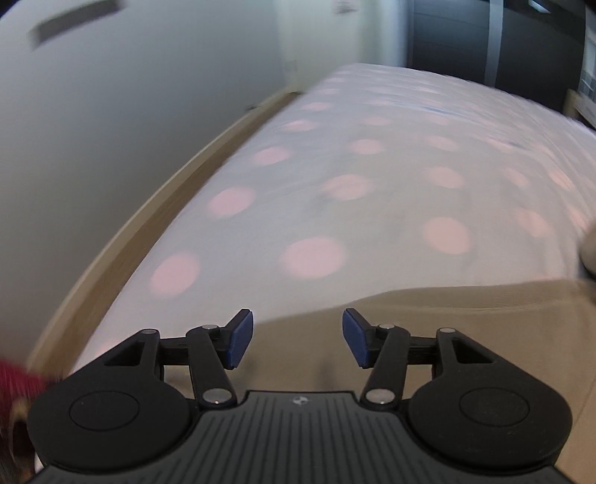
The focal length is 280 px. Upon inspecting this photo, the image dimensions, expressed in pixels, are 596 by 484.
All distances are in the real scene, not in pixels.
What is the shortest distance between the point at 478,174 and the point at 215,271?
19.31 inches

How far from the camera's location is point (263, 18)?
1.508m

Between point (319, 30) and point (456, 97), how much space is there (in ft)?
4.599

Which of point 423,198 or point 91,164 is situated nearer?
point 423,198

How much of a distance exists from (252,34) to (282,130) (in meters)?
1.533

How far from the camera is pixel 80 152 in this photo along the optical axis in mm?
777

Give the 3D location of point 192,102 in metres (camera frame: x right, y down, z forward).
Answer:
(-0.578, -0.781, 1.269)

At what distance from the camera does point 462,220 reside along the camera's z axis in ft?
1.173

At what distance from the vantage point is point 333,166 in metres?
0.468

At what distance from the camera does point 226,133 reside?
63.05 inches

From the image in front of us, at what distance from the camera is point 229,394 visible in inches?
2.38

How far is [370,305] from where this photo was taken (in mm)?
272

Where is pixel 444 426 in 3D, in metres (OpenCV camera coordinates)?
(0.032, 0.039, 0.045)

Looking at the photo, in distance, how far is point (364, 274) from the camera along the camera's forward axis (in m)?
0.310

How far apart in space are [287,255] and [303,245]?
24 mm

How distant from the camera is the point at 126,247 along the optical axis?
109.3cm

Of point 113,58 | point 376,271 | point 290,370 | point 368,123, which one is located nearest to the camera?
point 290,370

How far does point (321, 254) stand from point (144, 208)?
3.779ft

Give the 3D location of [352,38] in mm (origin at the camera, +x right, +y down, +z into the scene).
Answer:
(356, -1400, 1450)

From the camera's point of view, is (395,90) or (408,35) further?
(408,35)

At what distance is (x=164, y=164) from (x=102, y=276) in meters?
0.626

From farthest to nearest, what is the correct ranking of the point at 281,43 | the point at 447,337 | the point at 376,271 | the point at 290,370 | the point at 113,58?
the point at 281,43, the point at 113,58, the point at 376,271, the point at 290,370, the point at 447,337

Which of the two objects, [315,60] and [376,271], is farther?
[315,60]
